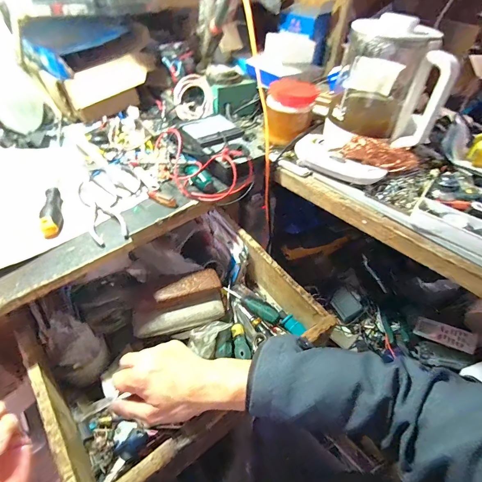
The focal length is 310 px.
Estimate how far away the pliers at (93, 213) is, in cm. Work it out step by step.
Edges: (83, 181), (105, 246)
Actual span across the view: about 11.1 cm
Apparent span = sqrt((105 - 83)^2 + (246 - 181)^2) = 69 px
Distance = focal length * actual span / apparent span = 310 * 11.1 / 69 = 49.9 cm
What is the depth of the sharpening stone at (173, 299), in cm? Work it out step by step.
Edges: (132, 322), (221, 291)
Actual span across the view: about 16.1 cm
Apparent span = sqrt((221 - 132)^2 + (322 - 291)^2) = 94 px
Distance = focal length * actual span / apparent span = 310 * 16.1 / 94 = 53.1 cm
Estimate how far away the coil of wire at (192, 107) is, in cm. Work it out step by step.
Edges: (192, 73), (192, 120)
Actual span across the view: about 10.6 cm
Apparent span = 120 - 73 = 47 px
Distance = focal length * actual span / apparent span = 310 * 10.6 / 47 = 69.9 cm
